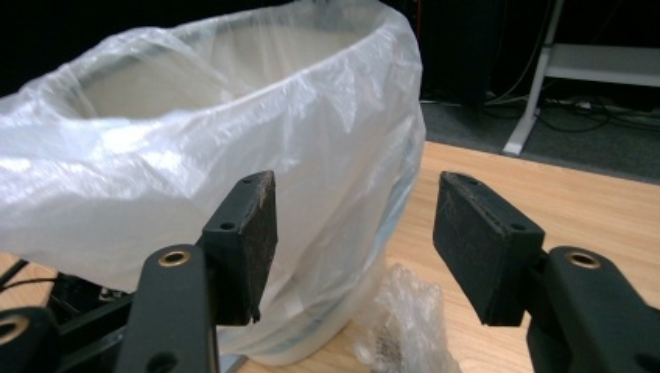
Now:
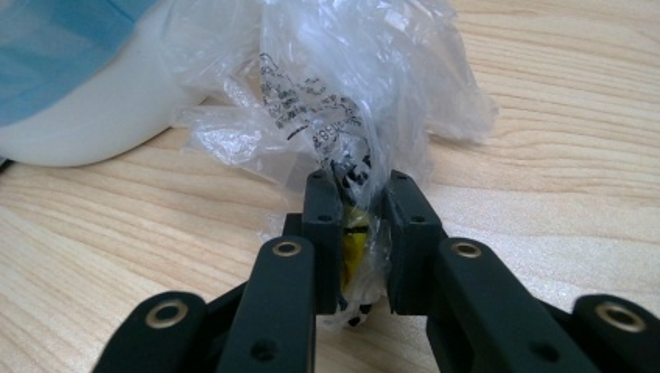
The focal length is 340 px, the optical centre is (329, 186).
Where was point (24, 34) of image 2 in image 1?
[294, 335]
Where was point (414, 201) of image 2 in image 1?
on the gripper
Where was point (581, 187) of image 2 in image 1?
out of view
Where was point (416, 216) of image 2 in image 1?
on the gripper
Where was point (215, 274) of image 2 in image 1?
out of view
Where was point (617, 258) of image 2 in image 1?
out of view
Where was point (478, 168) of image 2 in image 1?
out of view
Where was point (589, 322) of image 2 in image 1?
on the gripper
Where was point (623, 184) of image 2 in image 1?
out of view
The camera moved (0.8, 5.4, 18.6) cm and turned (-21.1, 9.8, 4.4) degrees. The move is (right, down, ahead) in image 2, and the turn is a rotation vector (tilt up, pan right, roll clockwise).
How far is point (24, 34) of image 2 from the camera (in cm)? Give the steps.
Same point in image 1: (294, 335)
Lens distortion: small
With the camera's turn undone = (294, 335) rotated by (21.1, -9.8, -4.4) degrees = (245, 207)
Shift in x = 245 - 24 = 221 px
Pixels from centre = 245 - 329 = -84 px
Depth = (focal length * move right - pixels from centre * move ahead) / shift = (340 * 0.8 - (-84) * 18.6) / 221 = (272 - (-1562.4)) / 221 = 1834.4 / 221 = 8.3 cm
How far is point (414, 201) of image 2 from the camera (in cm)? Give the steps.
Same point in image 1: it moves with the camera, so can't triangulate
Estimated depth ~ 8.2 cm
